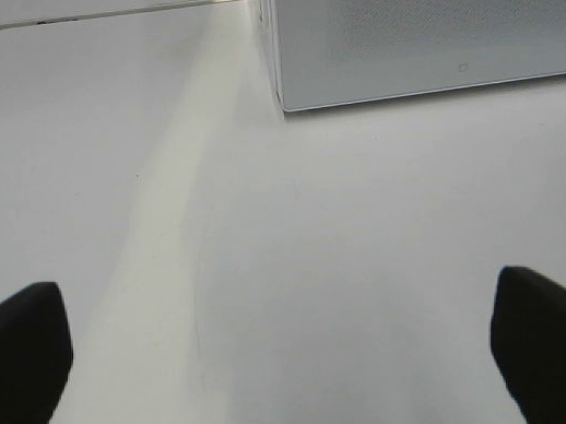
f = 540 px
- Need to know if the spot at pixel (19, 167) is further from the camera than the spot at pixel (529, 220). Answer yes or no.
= yes
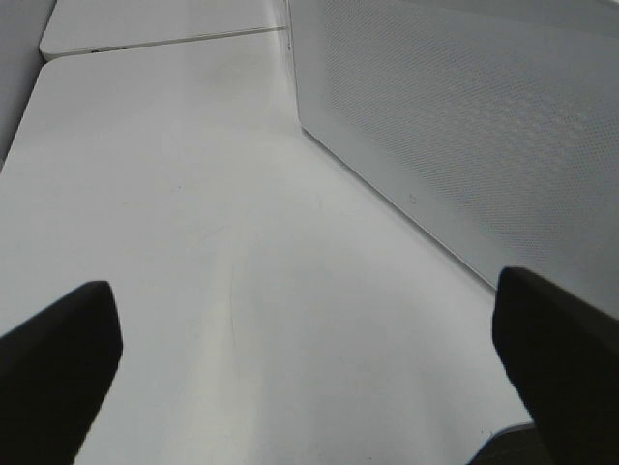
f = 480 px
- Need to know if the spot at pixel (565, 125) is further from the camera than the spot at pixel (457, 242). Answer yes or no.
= no
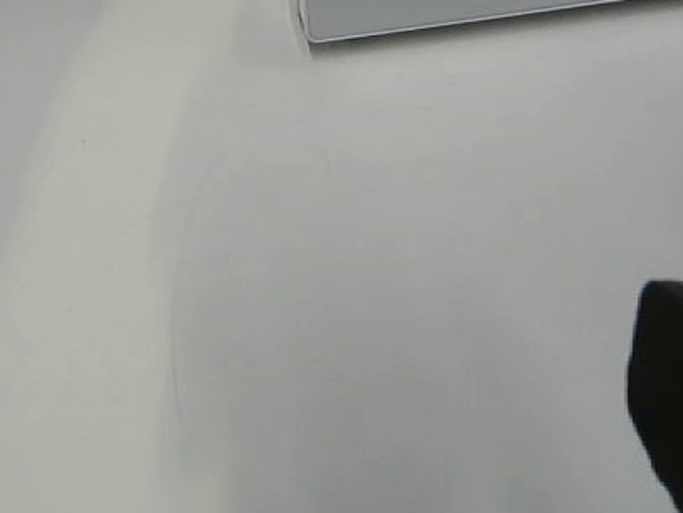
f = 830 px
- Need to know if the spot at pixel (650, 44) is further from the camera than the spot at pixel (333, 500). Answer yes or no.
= yes
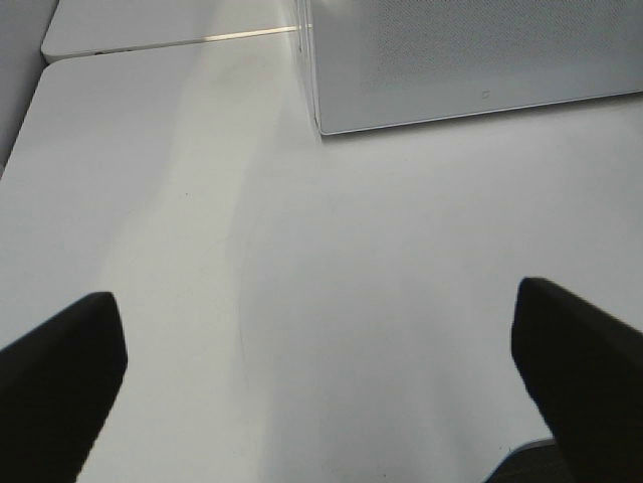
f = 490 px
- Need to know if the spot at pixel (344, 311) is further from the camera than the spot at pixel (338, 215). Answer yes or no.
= no
